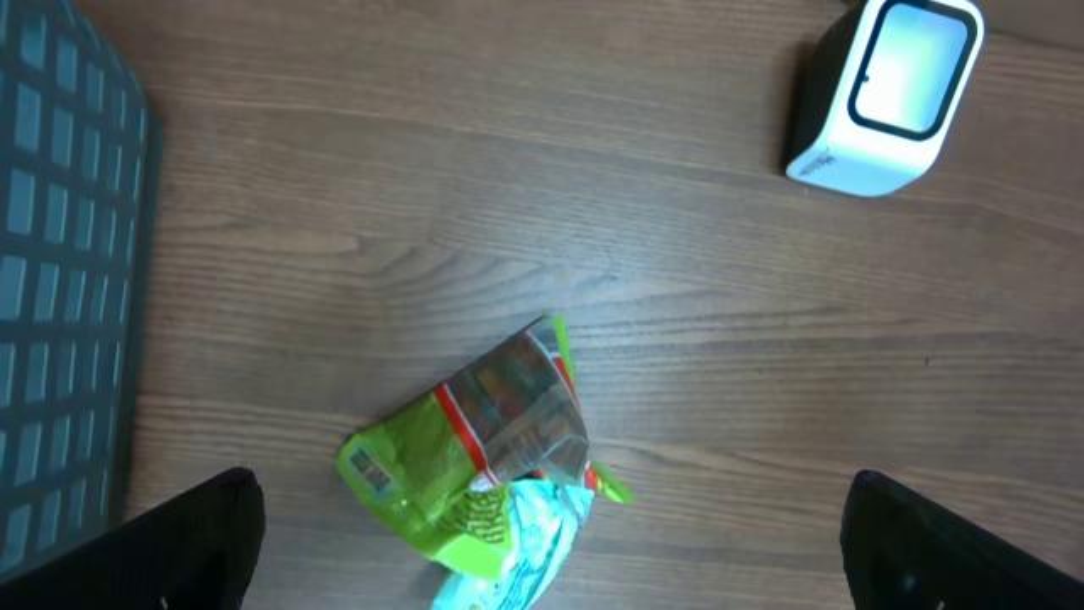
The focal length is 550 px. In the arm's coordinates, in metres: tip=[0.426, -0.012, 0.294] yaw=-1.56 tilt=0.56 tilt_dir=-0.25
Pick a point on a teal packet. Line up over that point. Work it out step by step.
Teal packet: pixel (547, 505)
Spot straight below the gripper: (476, 392)
Gap right in the image ≈ 0.044 m
Gap up in the image ≈ -0.068 m
Image right, in the arm's axes = (cos(yaw), sin(yaw)) = (cos(-1.56), sin(-1.56)) = (0.011, -1.000)
Image up, in the arm's axes = (-sin(yaw), cos(yaw)) = (1.000, 0.011)
Move = gap right × image right + gap up × image up = 0.044 × (0.011, -1.000) + (-0.068) × (1.000, 0.011) = (-0.068, -0.045) m
Target = tip + move = (0.426, -0.012) + (-0.068, -0.045) = (0.358, -0.057) m
Length of the move = √((-0.068)² + (-0.045)²) = 0.082 m
Already lined up (within 0.02 m)? 0.082 ≥ 0.02, so no
